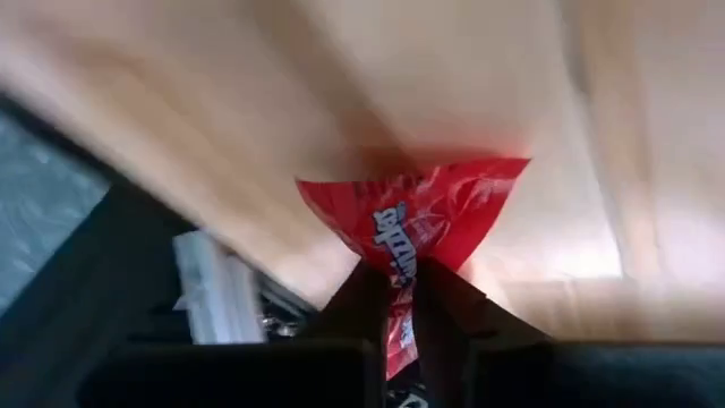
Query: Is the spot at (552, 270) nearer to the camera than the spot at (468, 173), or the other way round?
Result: the spot at (468, 173)
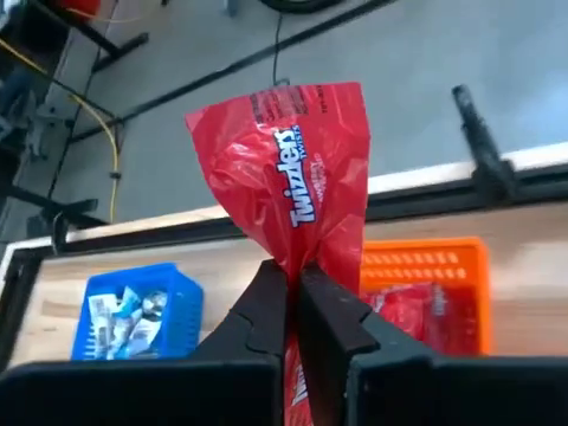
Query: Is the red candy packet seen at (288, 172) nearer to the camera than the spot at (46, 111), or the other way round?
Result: the red candy packet seen at (288, 172)
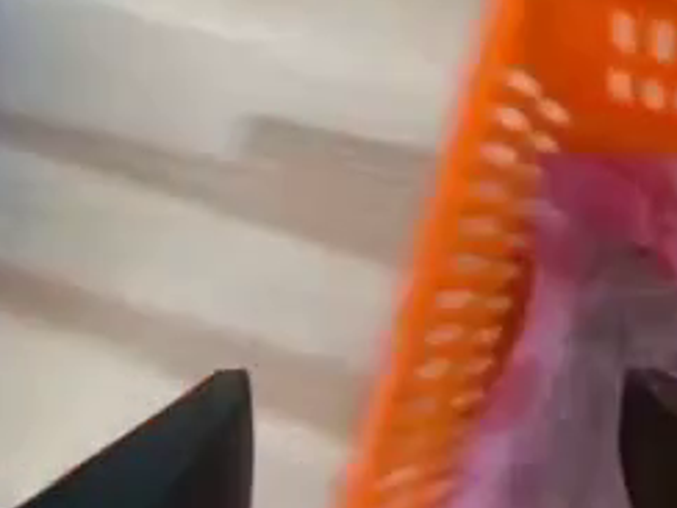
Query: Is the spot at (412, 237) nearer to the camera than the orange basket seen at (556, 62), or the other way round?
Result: the orange basket seen at (556, 62)
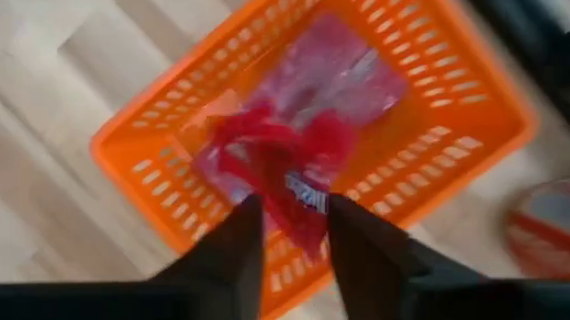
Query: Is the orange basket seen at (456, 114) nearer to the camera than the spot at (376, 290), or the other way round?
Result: the spot at (376, 290)
